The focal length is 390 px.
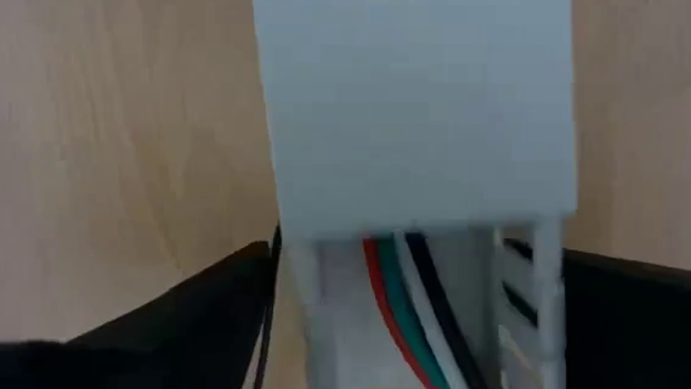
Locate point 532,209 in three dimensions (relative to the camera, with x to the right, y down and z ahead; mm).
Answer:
(37, 3, 76)

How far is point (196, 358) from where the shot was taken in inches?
2.57

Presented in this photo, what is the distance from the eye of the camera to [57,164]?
0.383ft

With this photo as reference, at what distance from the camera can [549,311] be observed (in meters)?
0.083

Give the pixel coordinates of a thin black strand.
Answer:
[267, 320]

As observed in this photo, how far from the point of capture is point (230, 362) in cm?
7.9

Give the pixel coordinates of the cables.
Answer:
(418,306)

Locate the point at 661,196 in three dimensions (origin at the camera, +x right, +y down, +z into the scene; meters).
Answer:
(0.092, 0.001, 0.111)

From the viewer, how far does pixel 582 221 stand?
11.3 centimetres

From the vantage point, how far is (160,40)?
0.111 metres

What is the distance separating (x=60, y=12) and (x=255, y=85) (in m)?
0.059

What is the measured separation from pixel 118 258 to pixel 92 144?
3.5 centimetres

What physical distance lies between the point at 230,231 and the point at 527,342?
85 millimetres

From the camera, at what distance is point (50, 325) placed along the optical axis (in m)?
0.124

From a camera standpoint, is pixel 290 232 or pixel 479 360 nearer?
pixel 290 232

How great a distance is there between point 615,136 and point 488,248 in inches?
1.95

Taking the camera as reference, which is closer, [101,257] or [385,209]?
[385,209]

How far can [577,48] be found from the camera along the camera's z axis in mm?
106
